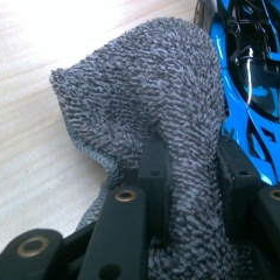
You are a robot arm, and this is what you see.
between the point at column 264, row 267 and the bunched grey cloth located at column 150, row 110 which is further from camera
The bunched grey cloth located at column 150, row 110

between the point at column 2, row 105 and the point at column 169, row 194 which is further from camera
The point at column 2, row 105

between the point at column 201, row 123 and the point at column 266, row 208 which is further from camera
The point at column 201, row 123

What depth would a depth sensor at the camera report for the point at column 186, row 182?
7.8 cm

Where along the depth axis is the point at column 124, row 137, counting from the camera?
9.6 cm

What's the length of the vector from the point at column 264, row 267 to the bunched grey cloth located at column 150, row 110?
5.8 cm

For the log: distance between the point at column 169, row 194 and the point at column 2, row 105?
10.9 cm

